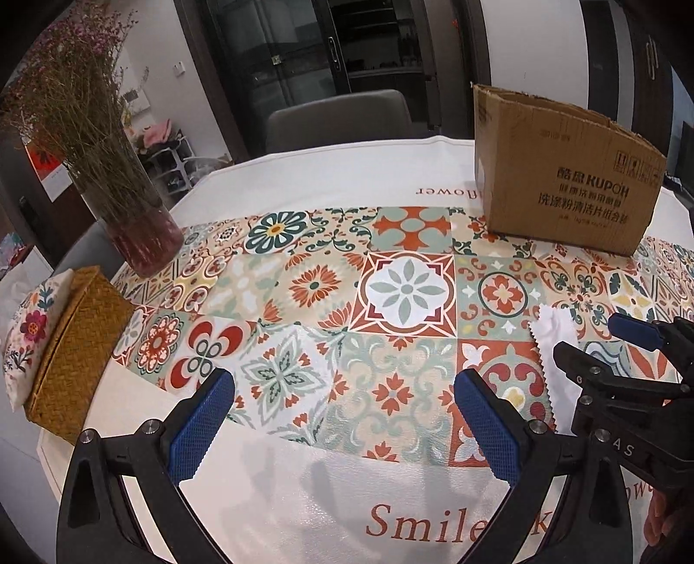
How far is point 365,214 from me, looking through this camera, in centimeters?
33.5 centimeters

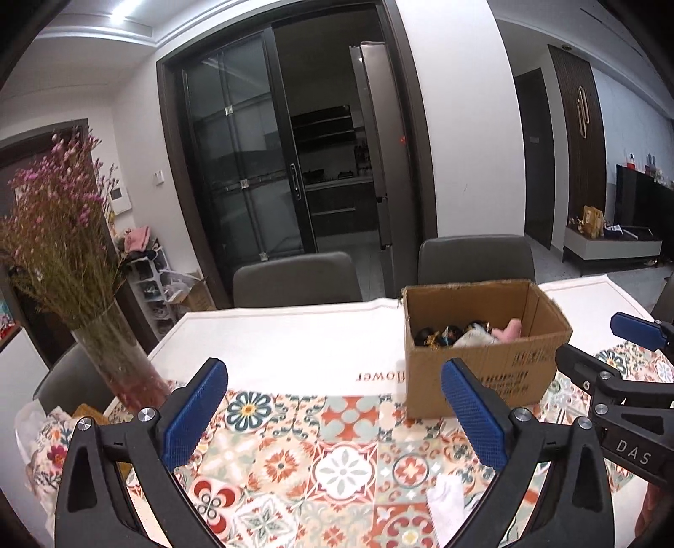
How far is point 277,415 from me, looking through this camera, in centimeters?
39.6 centimeters

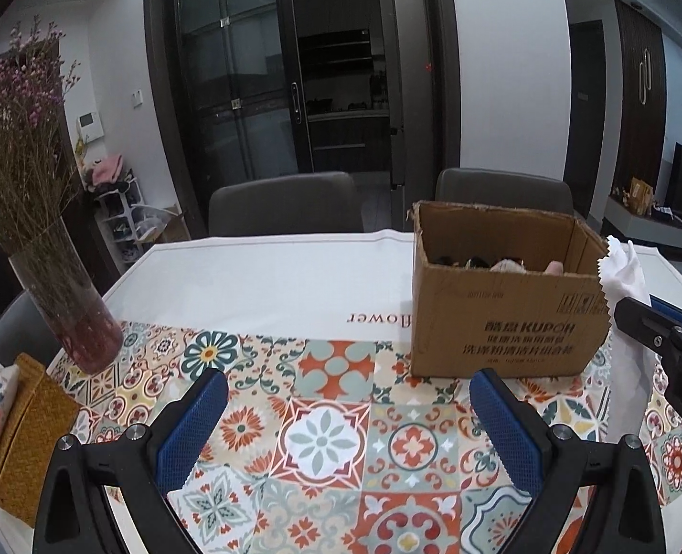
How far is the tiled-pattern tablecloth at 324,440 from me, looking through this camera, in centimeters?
26.6 centimeters

